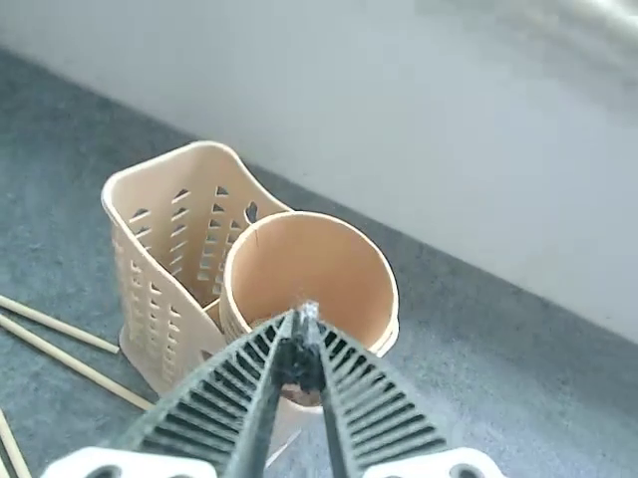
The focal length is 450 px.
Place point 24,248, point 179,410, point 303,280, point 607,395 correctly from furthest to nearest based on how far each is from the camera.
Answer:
point 607,395 → point 24,248 → point 303,280 → point 179,410

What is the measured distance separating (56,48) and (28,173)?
14.8cm

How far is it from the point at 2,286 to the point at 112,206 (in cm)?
18.3

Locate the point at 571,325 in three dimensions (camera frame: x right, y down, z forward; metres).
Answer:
(0.269, 0.095, 0.503)

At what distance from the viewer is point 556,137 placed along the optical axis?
1.233ft

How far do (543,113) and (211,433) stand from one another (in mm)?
368

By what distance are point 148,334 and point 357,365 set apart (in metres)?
0.21

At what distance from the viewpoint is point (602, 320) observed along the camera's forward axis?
515 millimetres

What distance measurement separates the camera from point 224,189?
0.881ft

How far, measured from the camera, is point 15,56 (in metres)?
0.46

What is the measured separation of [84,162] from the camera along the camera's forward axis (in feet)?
1.35

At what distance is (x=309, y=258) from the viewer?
0.752 ft

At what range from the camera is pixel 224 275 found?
0.594 feet

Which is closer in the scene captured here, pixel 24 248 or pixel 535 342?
pixel 24 248

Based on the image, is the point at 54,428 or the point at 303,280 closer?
the point at 303,280

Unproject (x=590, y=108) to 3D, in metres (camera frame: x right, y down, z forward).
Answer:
(0.202, -0.103, 0.351)

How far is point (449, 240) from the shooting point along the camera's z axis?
1.607ft

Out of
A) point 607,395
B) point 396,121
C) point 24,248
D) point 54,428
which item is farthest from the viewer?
point 607,395

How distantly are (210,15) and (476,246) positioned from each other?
1.119ft

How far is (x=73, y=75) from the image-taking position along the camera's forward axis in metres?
0.46

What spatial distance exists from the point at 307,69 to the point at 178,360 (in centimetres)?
26.5

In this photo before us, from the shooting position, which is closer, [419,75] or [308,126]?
[419,75]

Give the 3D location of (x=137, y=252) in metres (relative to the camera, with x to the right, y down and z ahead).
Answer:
(-0.090, 0.006, 0.210)
